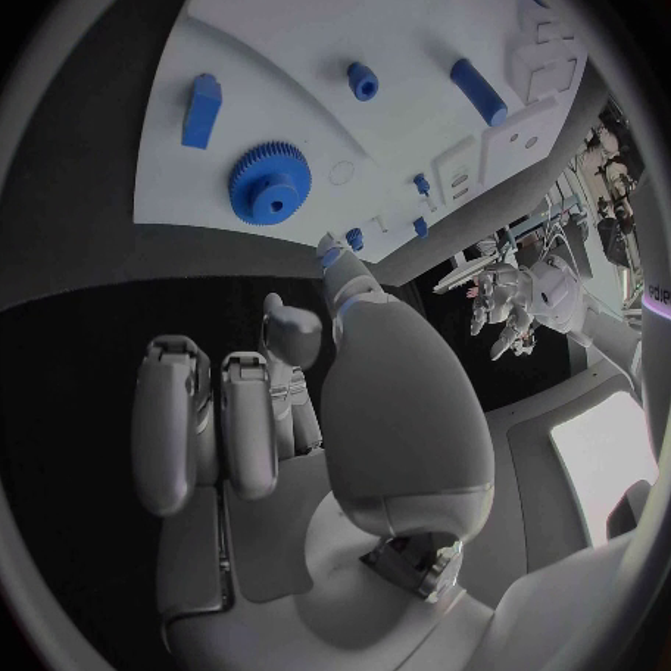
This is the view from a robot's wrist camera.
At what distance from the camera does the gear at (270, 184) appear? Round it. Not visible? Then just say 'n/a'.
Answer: 10 cm
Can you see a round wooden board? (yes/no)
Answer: No
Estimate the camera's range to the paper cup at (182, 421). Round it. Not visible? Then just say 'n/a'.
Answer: n/a
